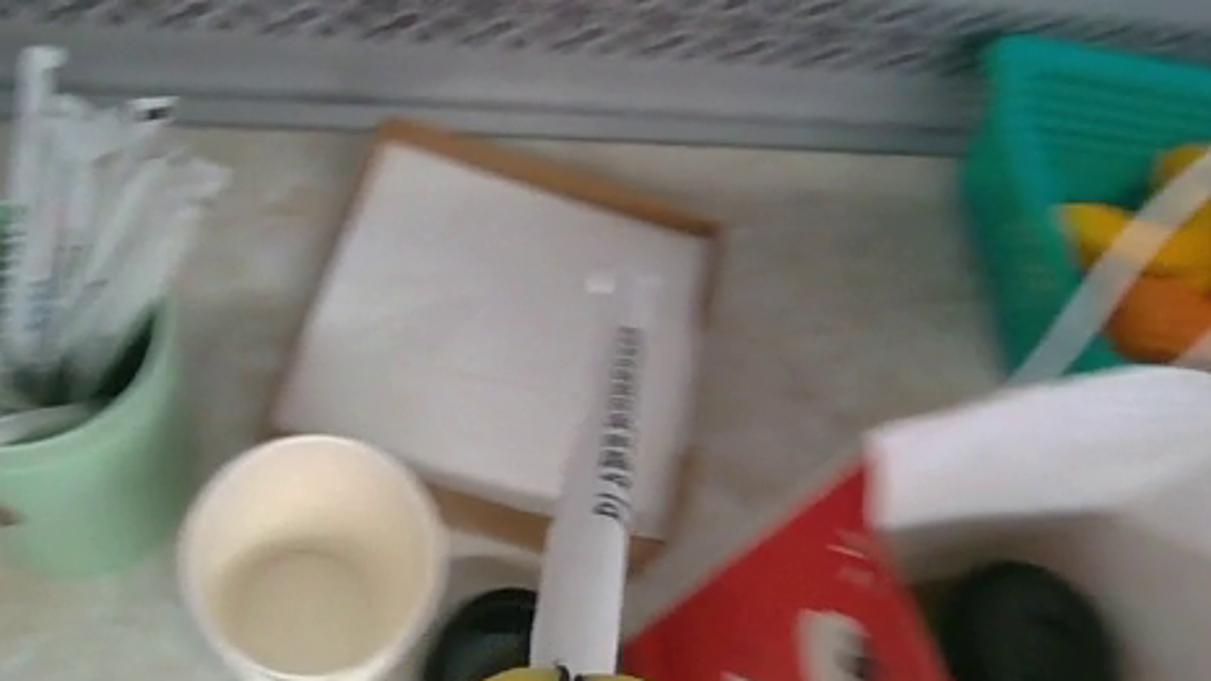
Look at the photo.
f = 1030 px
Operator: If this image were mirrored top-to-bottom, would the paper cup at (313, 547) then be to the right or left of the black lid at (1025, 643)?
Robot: left
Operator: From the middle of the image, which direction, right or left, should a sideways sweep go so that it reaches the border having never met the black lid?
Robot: left
